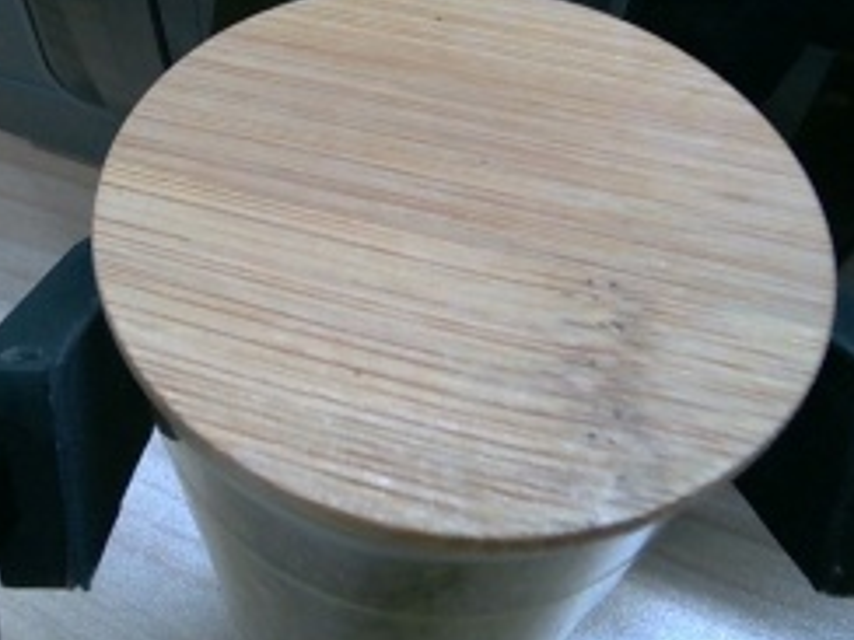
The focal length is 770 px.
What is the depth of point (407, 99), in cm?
6.7
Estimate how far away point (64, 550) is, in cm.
6.9
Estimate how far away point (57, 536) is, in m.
0.068
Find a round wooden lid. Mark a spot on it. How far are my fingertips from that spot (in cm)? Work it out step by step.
Where the fingertips would meet: at (409, 274), depth: about 11.2 cm
Round wooden lid: at (467, 260), depth: about 5.7 cm
Forward = object depth - fingertip depth = 5.7 - 11.2 = -5.5 cm
Right of the fingertips: about 0.0 cm
Down from the fingertips: about -0.4 cm
Distance = sqrt(forward^2 + right^2 + down^2) = sqrt((-5.5)^2 + 0.0^2 + (-0.4)^2) = 5.5 cm
